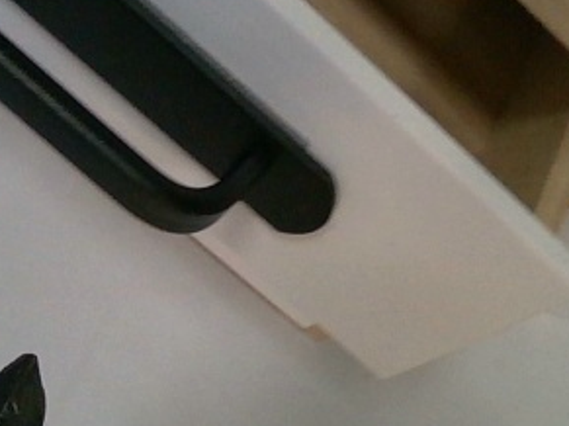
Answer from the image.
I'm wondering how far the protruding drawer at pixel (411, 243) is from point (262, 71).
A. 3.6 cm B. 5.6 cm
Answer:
B
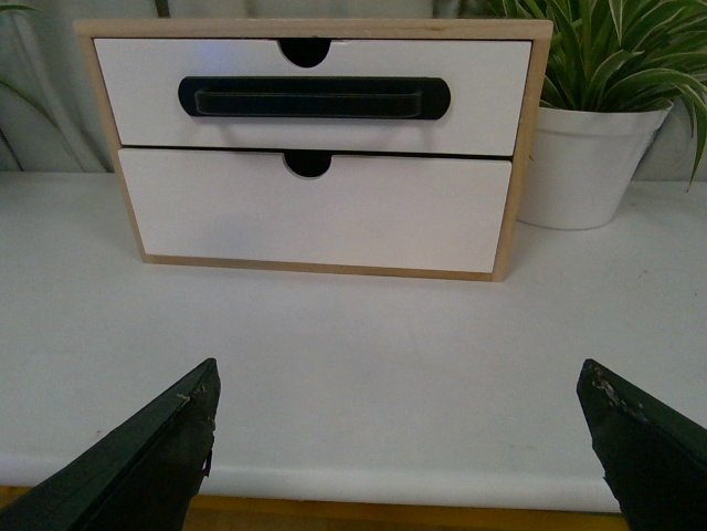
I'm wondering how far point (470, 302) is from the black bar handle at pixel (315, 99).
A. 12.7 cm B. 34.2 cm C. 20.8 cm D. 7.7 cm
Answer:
C
